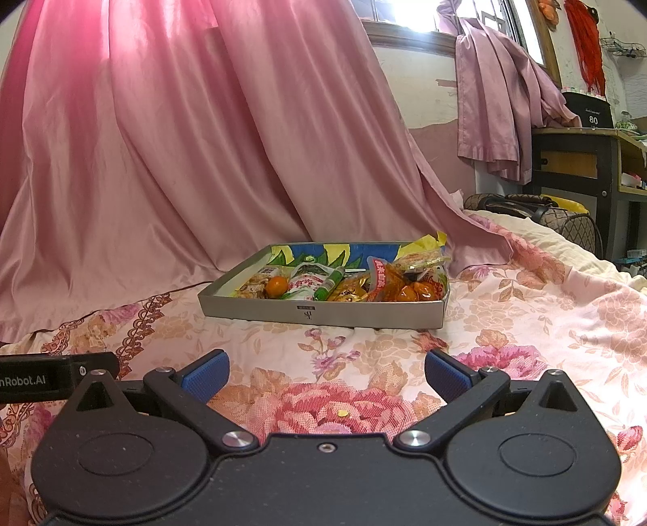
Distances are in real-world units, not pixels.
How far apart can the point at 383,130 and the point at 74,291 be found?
735 mm

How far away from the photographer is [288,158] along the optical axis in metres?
0.540

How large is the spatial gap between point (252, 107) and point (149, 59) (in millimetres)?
266

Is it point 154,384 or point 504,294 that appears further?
point 504,294

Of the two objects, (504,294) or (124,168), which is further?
(124,168)

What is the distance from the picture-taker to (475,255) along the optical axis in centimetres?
47.3

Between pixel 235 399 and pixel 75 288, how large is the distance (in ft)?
1.734

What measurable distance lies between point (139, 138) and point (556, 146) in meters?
1.036

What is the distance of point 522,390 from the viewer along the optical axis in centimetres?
7.3

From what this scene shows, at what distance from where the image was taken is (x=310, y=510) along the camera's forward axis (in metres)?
0.037

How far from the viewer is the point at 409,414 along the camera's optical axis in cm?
22.3

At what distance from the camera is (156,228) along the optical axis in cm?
60.3

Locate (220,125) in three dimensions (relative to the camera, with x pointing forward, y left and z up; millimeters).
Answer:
(544, 221, 322)

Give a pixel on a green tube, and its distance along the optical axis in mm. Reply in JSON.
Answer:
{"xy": [330, 285], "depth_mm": 410}

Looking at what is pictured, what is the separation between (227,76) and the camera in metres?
0.535

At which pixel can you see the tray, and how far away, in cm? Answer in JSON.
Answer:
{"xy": [324, 310], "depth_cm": 36.4}

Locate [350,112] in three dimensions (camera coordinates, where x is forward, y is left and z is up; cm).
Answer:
(52.9, -4.6, 32.9)

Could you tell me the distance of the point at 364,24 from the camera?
57.9cm

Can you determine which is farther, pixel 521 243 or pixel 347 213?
pixel 347 213
